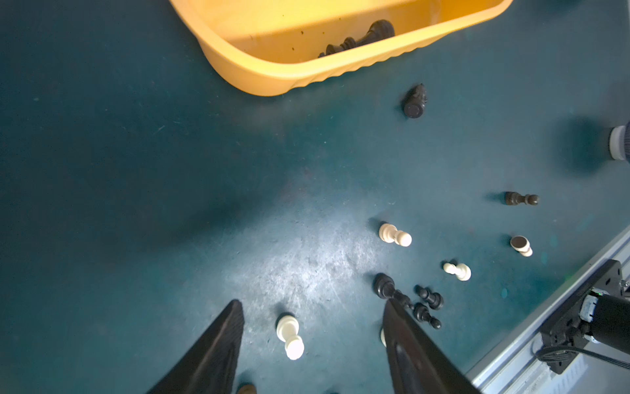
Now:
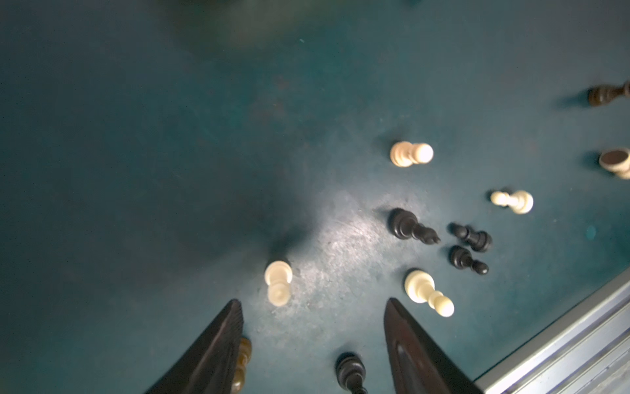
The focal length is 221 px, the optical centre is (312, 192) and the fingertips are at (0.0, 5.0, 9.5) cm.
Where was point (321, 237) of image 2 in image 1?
[322, 295]
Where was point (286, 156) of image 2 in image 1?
[304, 229]
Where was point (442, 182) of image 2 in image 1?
[412, 254]
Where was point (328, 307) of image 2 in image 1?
[322, 354]
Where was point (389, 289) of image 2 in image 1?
[370, 337]
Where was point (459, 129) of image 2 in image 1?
[426, 215]
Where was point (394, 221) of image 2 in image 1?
[378, 285]
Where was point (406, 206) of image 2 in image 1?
[386, 272]
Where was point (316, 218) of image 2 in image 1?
[320, 279]
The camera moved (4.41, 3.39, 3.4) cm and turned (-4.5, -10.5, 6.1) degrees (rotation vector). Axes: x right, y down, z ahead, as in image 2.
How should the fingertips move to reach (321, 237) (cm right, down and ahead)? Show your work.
Same point in image 1: (322, 295)
Lens distortion: small
Without the rotation = (322, 295) rotated by (4.5, 10.5, -6.1) degrees = (372, 273)
Parallax in x = 372 - 321 = 51 px
Pixels from centre = 372 - 312 = 60 px
Depth = (focal length * move right - pixels from centre * move ahead) / parallax = (221 * 4.41 - 60 * 3.4) / 51 = (974.61 - 204) / 51 = 770.61 / 51 = 15.1 cm
Right of the camera ≈ 0.6 cm
Down from the camera ≈ 2.9 cm
From the fingertips = (right, down, depth) - fingertips = (0.6, 2.9, 15.1) - (0.0, 5.0, 9.5) = (0.6, -2.1, 5.6) cm
Would the fingertips close on that exact spot? no
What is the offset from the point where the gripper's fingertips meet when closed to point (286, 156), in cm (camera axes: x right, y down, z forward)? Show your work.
Same point in image 1: (304, 229)
Lens distortion: small
Without the rotation = (304, 229) rotated by (4.5, 10.5, -6.1) degrees = (348, 210)
Parallax in x = 348 - 286 = 62 px
Pixels from centre = 348 - 312 = 36 px
Depth = (focal length * move right - pixels from centre * move ahead) / parallax = (221 * 4.41 - 36 * 3.4) / 62 = (974.61 - 122.4) / 62 = 852.21 / 62 = 13.7 cm
Right of the camera = (x - centre x) * depth / focal length = (286 - 312) * 13.7 / 221 = -1.6 cm
Down from the camera = (y - centre y) * depth / focal length = (156 - 192) * 13.7 / 221 = -2.2 cm
From the fingertips = (right, down, depth) - fingertips = (-1.6, -2.2, 13.7) - (0.0, 5.0, 9.5) = (-1.6, -7.2, 4.2) cm
Would the fingertips close on that exact spot? no
